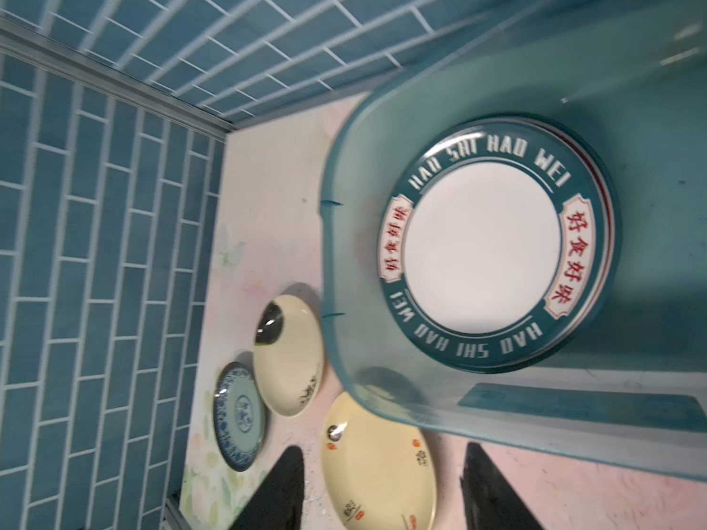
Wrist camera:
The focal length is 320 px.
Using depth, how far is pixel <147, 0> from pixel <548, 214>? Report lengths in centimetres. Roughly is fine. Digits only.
45
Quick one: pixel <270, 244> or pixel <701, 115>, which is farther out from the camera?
pixel <270, 244>
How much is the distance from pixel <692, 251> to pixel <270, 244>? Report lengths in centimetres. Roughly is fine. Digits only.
45
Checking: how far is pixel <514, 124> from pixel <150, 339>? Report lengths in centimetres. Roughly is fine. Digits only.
70
